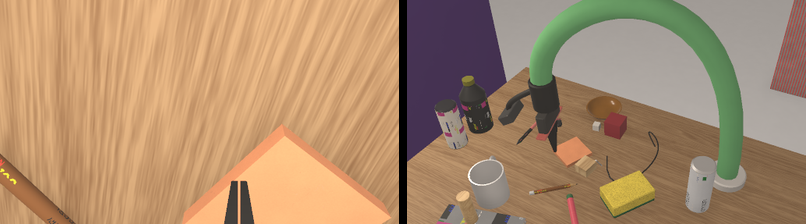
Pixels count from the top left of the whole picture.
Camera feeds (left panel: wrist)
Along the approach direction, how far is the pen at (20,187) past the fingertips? 1.4cm
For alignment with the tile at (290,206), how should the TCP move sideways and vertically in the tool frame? right 2.6cm, down 2.4cm
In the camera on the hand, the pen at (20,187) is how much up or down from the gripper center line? down 1.5cm
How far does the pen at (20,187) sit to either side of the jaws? left 10.8cm
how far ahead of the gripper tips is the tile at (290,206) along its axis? 1.2cm
